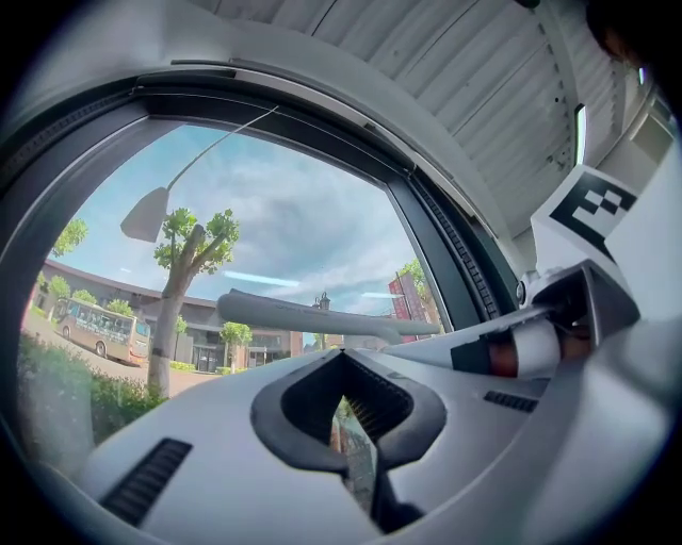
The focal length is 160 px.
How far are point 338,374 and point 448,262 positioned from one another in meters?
0.32

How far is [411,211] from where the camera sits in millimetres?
399

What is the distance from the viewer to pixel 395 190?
18.03 inches

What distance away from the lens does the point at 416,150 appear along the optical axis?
52.3cm

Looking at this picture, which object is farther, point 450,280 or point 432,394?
point 450,280

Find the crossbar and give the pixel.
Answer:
[308,316]

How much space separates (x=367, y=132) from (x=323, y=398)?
1.670ft

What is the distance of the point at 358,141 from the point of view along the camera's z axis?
33.3cm

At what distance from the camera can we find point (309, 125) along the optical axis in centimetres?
27.8

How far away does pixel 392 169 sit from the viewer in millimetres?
402

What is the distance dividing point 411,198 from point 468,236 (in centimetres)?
18.5

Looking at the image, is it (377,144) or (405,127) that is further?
(405,127)

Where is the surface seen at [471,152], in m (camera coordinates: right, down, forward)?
(1.356, -1.237, 1.159)

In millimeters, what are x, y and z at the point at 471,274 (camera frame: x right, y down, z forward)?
(248, 4, 256)

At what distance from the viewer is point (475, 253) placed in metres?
0.27

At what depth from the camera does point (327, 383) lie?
8.3 centimetres

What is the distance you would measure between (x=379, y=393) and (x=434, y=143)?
156.3 centimetres

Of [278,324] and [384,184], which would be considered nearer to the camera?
[278,324]
